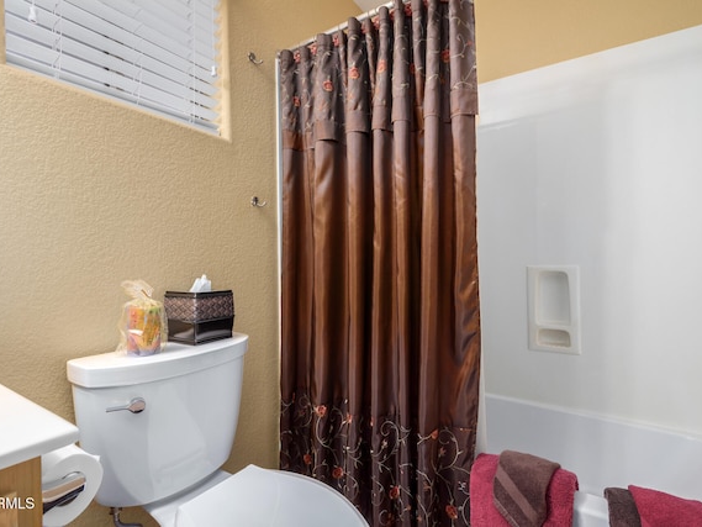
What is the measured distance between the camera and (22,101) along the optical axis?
2.77ft

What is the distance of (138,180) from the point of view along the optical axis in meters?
1.06

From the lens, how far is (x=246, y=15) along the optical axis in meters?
1.37

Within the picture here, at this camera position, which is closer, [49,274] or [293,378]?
[49,274]

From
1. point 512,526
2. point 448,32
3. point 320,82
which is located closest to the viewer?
point 512,526

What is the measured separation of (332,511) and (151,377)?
55 centimetres

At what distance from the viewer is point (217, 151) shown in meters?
1.28

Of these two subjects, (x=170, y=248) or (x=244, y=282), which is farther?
(x=244, y=282)

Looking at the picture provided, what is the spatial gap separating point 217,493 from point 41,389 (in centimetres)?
49

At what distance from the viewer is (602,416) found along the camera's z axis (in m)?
1.59

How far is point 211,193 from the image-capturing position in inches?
49.8

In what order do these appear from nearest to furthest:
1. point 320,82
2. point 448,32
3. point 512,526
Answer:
1. point 512,526
2. point 448,32
3. point 320,82

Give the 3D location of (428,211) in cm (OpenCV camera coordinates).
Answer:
(23, -15, 112)

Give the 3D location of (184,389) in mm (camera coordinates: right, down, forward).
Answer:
(-430, 324, 947)

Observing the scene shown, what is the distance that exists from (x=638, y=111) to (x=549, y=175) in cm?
38

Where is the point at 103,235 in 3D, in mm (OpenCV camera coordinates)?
(-668, -76, 984)

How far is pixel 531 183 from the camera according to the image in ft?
5.72

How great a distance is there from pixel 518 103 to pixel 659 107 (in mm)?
525

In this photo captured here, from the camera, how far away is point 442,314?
1.14 meters

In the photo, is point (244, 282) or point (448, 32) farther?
point (244, 282)

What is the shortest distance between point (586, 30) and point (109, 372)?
2.16m

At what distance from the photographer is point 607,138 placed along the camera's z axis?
159 cm

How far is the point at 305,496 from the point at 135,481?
0.42 m
